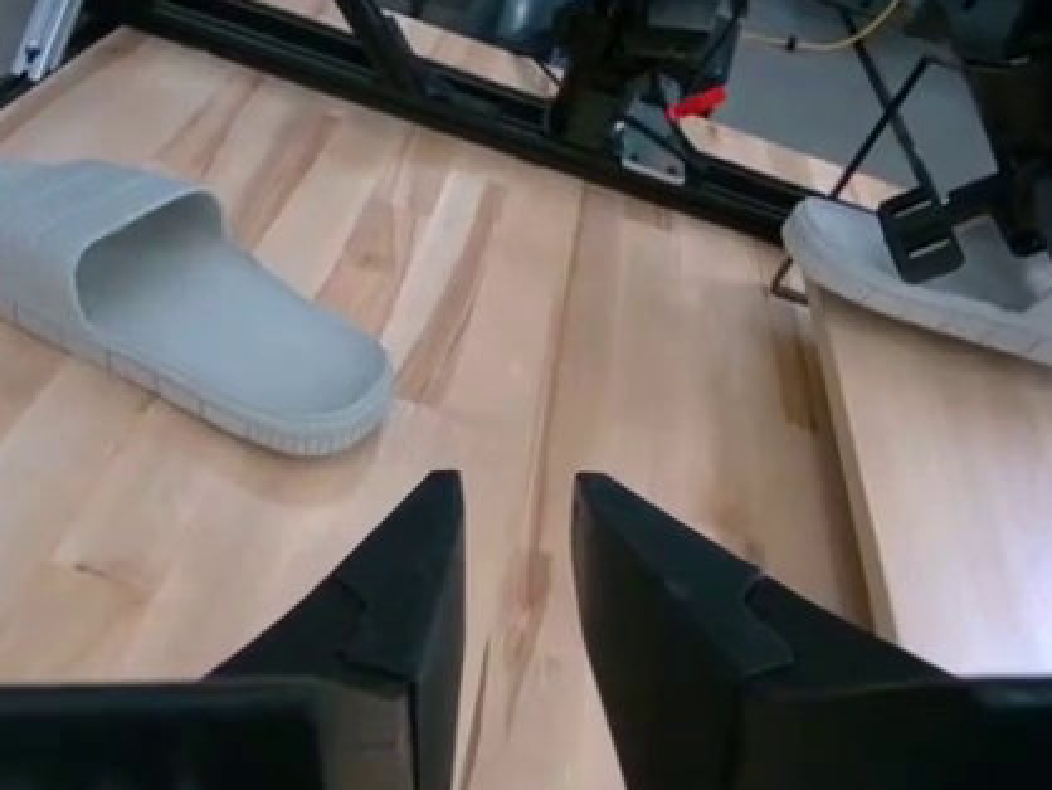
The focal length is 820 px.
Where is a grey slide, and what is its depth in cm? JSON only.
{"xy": [86, 245], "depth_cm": 35.1}
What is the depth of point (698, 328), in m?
0.534
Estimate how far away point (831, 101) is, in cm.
346.6
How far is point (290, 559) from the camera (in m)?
0.342
